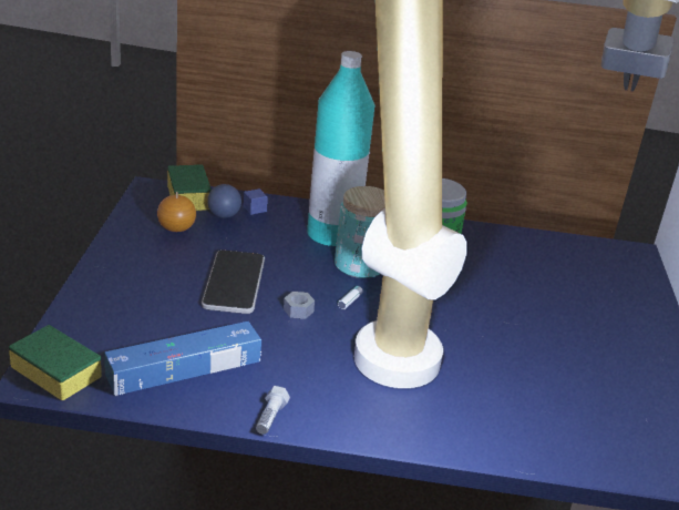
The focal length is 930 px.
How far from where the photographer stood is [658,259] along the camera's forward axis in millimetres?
1590

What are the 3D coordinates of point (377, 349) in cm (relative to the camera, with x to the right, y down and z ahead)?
(5.0, 12.6, 124.0)

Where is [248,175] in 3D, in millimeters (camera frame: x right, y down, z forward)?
(-199, -174, 2033)

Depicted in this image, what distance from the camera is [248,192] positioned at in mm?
1595

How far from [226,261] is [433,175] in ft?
1.563

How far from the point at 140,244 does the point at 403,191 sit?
561mm

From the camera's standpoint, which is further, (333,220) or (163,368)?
(333,220)

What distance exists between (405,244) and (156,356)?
0.347 m

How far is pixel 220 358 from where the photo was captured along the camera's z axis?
121.4 cm

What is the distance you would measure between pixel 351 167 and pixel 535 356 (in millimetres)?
405

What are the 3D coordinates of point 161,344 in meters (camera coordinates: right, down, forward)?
(-0.231, 0.116, 1.201)

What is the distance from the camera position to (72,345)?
118.7 centimetres

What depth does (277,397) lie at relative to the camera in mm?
1161

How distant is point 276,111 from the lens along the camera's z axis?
1949 millimetres

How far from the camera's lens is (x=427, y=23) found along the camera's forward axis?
0.939m

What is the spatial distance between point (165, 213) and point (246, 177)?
0.565 meters

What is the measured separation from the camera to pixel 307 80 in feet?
6.257

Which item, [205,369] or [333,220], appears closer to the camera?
[205,369]

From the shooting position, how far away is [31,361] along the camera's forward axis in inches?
45.36

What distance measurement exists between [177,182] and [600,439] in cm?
80.9
